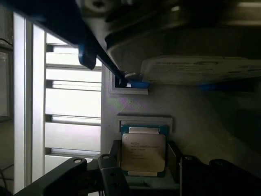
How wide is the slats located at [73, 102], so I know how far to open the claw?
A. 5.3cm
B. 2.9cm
B

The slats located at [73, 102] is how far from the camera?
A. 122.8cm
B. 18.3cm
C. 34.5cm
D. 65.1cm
B

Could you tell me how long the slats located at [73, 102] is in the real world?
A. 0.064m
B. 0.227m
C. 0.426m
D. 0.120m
A

